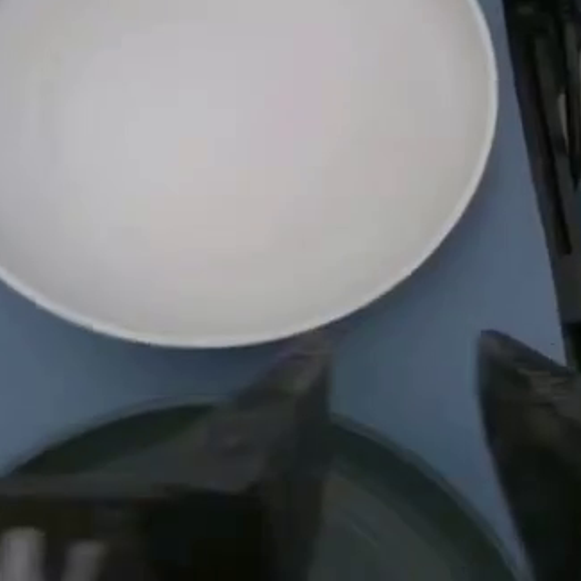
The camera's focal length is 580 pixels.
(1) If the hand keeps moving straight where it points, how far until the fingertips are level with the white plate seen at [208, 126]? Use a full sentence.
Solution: The approach-axis offset between the TCP and the white plate seen at [208, 126] is 0.121 m.
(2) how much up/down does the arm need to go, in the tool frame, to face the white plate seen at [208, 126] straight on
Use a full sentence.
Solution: The tool-frame vertical offset from the gripper line to the white plate seen at [208, 126] comes out to 0.031 m up.
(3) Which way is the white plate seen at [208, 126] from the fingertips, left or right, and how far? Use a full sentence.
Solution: Seen from the wrist camera, the white plate seen at [208, 126] is offset from the fingertips by 0.065 m left.
